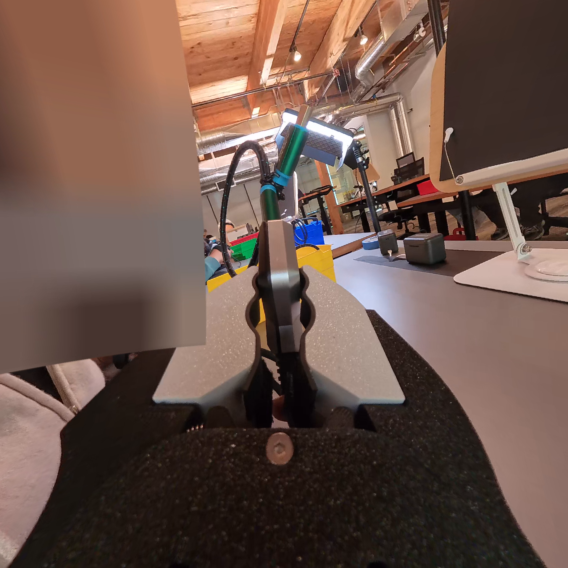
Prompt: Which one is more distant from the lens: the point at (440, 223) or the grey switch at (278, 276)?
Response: the point at (440, 223)

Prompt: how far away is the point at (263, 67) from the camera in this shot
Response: 3.54 metres

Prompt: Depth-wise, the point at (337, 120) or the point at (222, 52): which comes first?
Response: the point at (222, 52)

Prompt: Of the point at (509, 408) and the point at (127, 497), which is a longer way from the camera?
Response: the point at (509, 408)

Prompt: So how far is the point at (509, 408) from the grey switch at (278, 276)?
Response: 0.22 metres

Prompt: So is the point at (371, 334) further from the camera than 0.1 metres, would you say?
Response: no

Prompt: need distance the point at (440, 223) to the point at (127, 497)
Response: 2.71 metres

